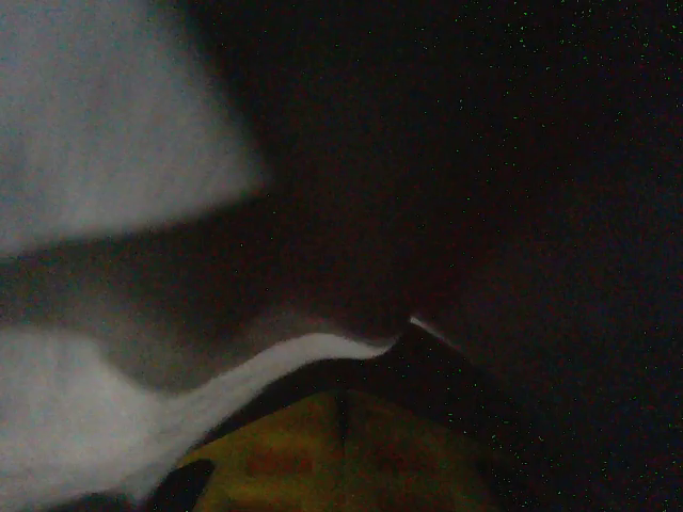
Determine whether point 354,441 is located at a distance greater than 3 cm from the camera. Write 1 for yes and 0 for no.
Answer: 1
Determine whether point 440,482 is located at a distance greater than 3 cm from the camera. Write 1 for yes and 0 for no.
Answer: 1
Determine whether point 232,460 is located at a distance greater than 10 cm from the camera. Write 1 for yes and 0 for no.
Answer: 0
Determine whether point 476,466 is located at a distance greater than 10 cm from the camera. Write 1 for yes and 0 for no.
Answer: 0
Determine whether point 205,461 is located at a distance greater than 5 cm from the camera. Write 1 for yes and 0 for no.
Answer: 1
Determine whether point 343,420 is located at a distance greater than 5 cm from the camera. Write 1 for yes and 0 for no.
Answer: 1
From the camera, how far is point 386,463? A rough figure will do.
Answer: 6 cm
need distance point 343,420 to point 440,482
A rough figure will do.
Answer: 2 cm
